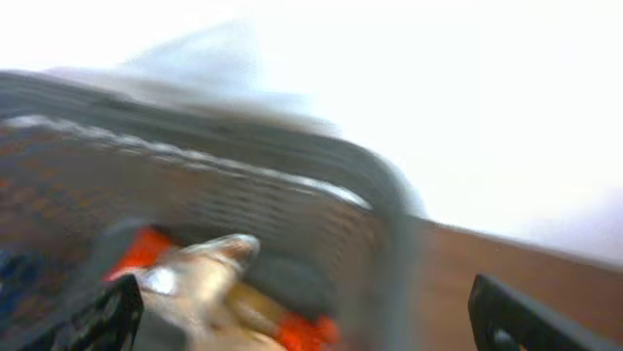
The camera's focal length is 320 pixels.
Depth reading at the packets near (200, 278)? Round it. 14 inches.
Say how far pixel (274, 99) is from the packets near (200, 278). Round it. 9 inches.
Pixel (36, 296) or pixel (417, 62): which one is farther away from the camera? Pixel (36, 296).
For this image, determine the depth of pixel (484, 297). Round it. 3 inches.
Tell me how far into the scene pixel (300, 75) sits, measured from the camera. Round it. 13 inches.
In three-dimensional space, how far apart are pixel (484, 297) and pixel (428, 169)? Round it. 13 inches.
